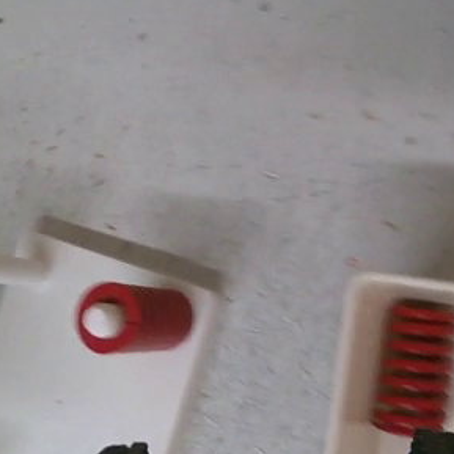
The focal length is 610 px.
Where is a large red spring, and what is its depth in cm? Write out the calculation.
Pixel: (415, 377)
Edges: (383, 363), (451, 374)
Size in the image = sqrt((451 - 383)^2 + (374 - 363)^2) = 69 px
Real size: about 2.9 cm
Depth = focal length * real size / size in the image = 610 * 2.9 / 69 = 25.6 cm
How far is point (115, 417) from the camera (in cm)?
30.1
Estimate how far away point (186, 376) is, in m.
0.299
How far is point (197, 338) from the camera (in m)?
0.300
